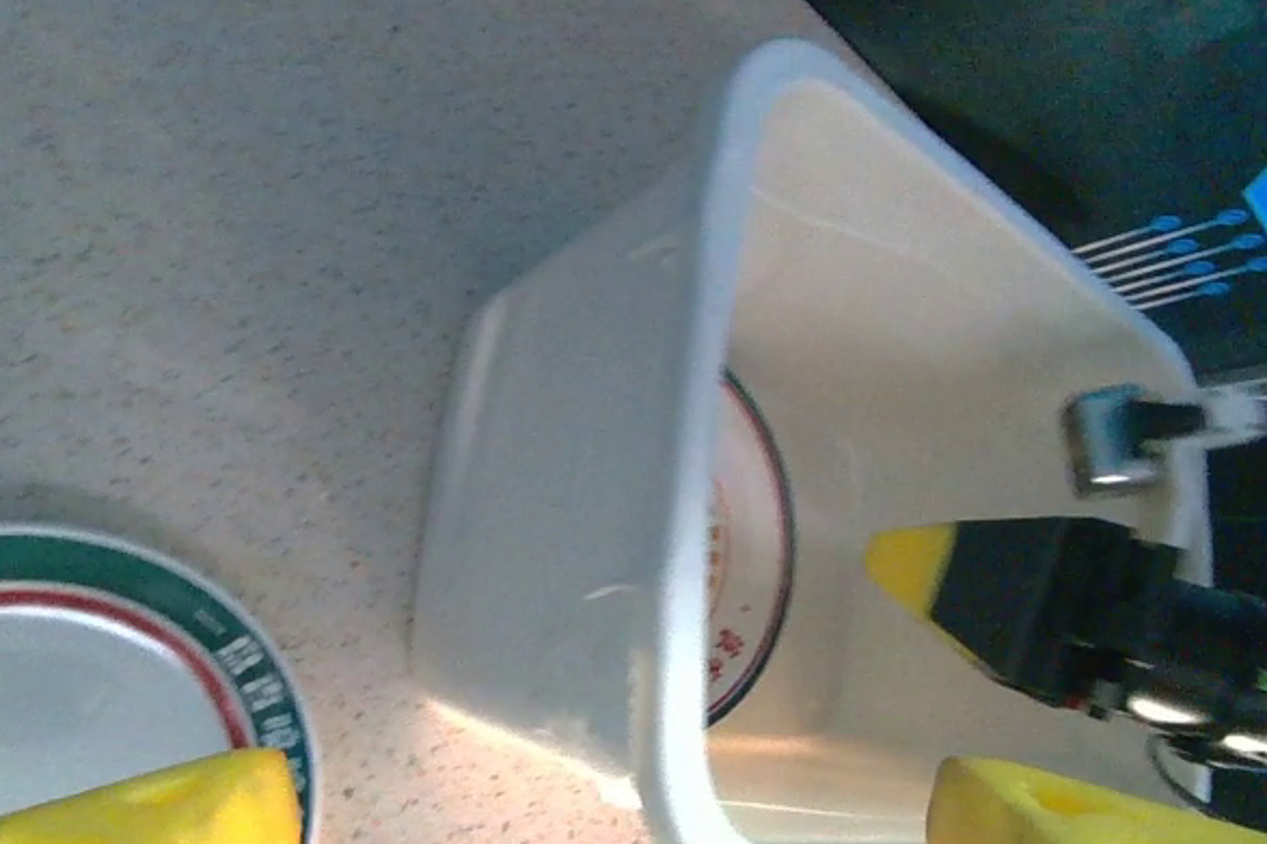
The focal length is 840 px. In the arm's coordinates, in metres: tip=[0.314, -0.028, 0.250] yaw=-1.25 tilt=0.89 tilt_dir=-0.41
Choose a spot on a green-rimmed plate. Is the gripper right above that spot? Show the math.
Green-rimmed plate: pixel (61, 687)
Spot straight below the gripper: (158, 673)
Offset right in the picture ≈ -0.027 m
Offset up in the picture ≈ -0.004 m
Picture right, in the arm's axes = (cos(yaw), sin(yaw)) = (cos(-1.25), sin(-1.25)) = (0.315, -0.949)
Picture up, in the arm's axes = (-sin(yaw), cos(yaw)) = (0.949, 0.315)
Move = offset right × picture right + offset up × picture up = -0.027 × (0.315, -0.949) + (-0.004) × (0.949, 0.315) = (-0.012, 0.024) m
New position = tip + move = (0.314, -0.028) + (-0.012, 0.024) = (0.302, -0.004) m
Distance to move = √((-0.012)² + 0.024²) = 0.027 m
Lined up (within 0.02 m)? 0.027 ≥ 0.02, so no
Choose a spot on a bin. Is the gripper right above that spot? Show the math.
Bin: pixel (555, 560)
Spot straight below the gripper: (158, 673)
Offset right in the picture ≈ 0.079 m
Offset up in the picture ≈ 0.036 m
Picture right, in the arm's axes = (cos(yaw), sin(yaw)) = (cos(-1.25), sin(-1.25)) = (0.315, -0.949)
Picture up, in the arm's axes = (-sin(yaw), cos(yaw)) = (0.949, 0.315)
Move = offset right × picture right + offset up × picture up = 0.079 × (0.315, -0.949) + 0.036 × (0.949, 0.315) = (0.059, -0.064) m
New position = tip + move = (0.314, -0.028) + (0.059, -0.064) = (0.373, -0.092) m
Distance to move = √(0.059² + (-0.064)²) = 0.087 m
Lined up (within 0.02 m)? 0.087 ≥ 0.02, so no
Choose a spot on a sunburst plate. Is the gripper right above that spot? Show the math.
Sunburst plate: pixel (752, 547)
Spot straight below the gripper: (158, 673)
Offset right in the picture ≈ 0.260 m
Offset up in the picture ≈ 0.054 m
Picture right, in the arm's axes = (cos(yaw), sin(yaw)) = (cos(-1.25), sin(-1.25)) = (0.315, -0.949)
Picture up, in the arm's axes = (-sin(yaw), cos(yaw)) = (0.949, 0.315)
Move = offset right × picture right + offset up × picture up = 0.260 × (0.315, -0.949) + 0.054 × (0.949, 0.315) = (0.133, -0.230) m
New position = tip + move = (0.314, -0.028) + (0.133, -0.230) = (0.447, -0.258) m
Distance to move = √(0.133² + (-0.230)²) = 0.266 m
Lined up (within 0.02 m)? 0.266 ≥ 0.02, so no
